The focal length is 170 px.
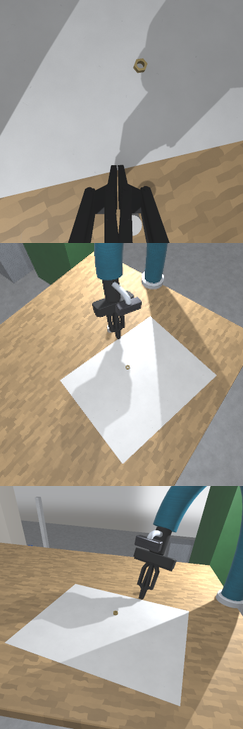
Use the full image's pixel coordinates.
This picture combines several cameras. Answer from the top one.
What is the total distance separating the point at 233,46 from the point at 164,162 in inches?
6.12

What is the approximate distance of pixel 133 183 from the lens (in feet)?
0.57

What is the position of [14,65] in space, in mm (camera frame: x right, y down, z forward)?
(-112, -59, 171)

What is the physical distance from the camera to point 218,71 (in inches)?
7.53

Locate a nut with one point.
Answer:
(140,62)

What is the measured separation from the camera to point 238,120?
0.619ft

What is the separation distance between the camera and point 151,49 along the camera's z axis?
186mm

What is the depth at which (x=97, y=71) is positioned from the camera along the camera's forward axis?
0.18m

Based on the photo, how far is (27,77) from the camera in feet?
0.56

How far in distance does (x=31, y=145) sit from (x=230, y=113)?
0.22 meters

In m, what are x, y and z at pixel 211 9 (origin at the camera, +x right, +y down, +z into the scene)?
(0.105, -0.132, 0.197)

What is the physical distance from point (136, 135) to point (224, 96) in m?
0.11

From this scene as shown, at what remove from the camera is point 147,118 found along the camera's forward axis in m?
0.18

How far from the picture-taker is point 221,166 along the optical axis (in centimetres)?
18.3

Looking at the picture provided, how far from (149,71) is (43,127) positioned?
0.416 feet
